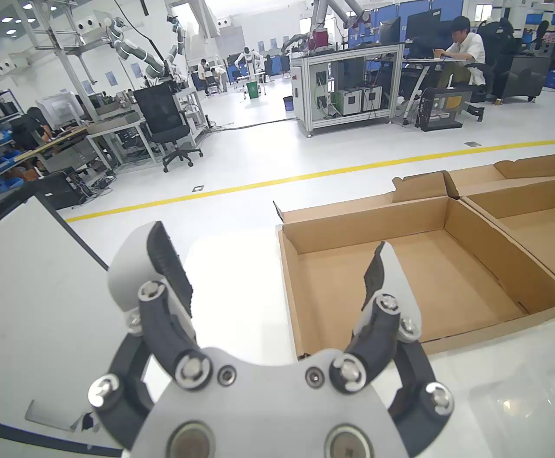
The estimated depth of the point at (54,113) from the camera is 2706 mm.
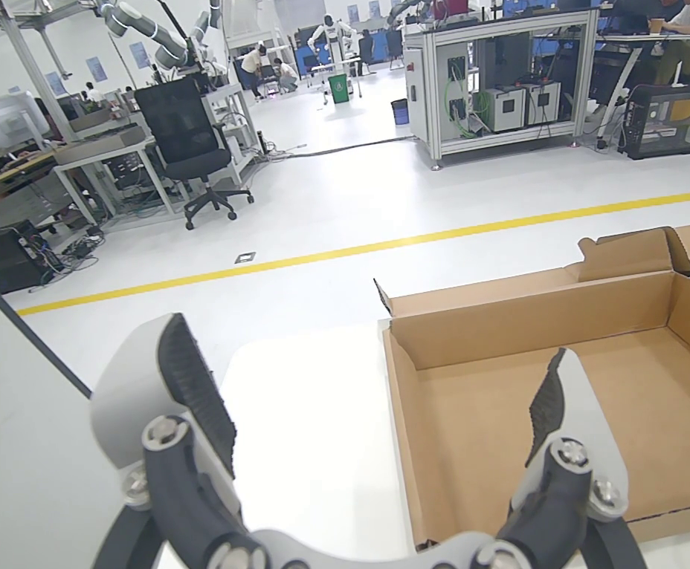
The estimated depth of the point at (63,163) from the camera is 3292 mm.
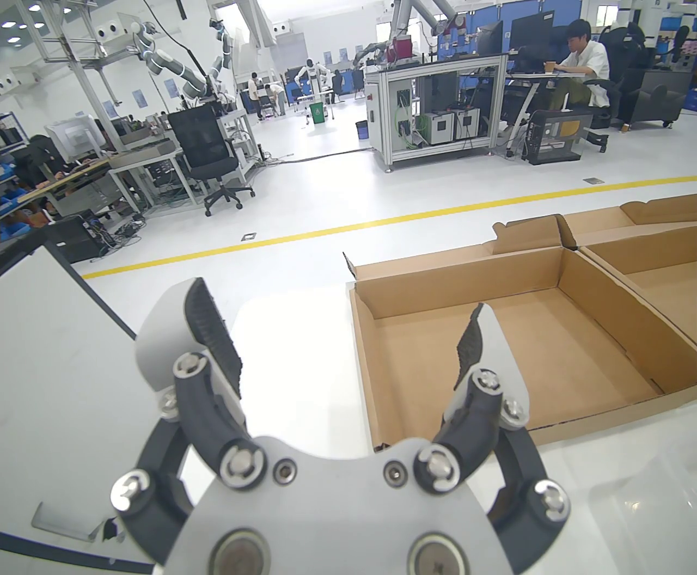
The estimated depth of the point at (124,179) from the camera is 3212 mm.
